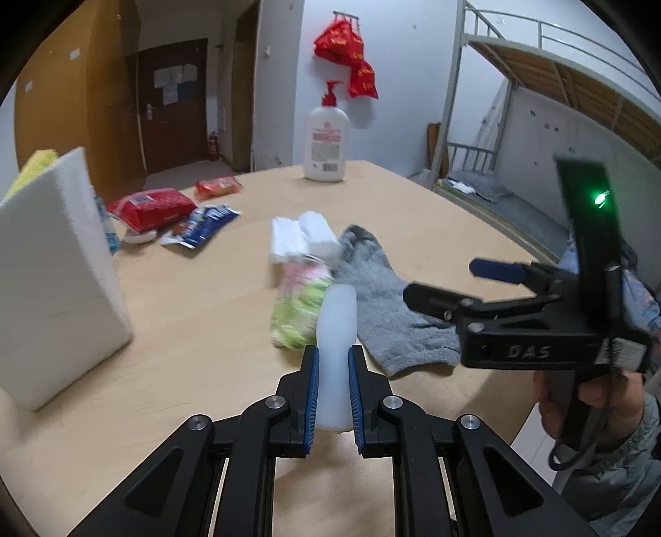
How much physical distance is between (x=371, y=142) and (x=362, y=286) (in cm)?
189.0

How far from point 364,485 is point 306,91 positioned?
1728 millimetres

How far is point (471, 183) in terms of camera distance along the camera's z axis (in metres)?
1.38

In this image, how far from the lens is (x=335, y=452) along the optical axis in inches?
5.18

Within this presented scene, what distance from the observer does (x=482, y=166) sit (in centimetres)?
172.0

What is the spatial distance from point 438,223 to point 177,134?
3.97 meters

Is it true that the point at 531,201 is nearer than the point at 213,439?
No

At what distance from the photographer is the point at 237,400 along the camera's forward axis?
151mm

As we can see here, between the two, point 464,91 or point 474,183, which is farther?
point 464,91

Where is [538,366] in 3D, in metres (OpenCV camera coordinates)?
(0.094, 0.035, 0.083)

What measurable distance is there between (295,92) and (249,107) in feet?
4.71

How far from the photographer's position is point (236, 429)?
0.230ft

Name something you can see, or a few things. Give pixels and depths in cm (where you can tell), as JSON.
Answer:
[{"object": "translucent white soft tube", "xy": [337, 331], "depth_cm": 13.3}, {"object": "white tissues", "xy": [298, 238], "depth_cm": 25.0}, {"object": "grey sock", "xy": [388, 306], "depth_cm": 22.0}, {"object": "metal bunk bed", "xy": [537, 83]}]

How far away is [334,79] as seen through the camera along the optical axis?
1.24m

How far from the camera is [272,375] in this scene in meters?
0.17

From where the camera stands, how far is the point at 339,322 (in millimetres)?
137

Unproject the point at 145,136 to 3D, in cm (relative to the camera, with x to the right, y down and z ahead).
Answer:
(-265.4, -215.0, 239.4)

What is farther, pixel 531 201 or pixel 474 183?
pixel 531 201
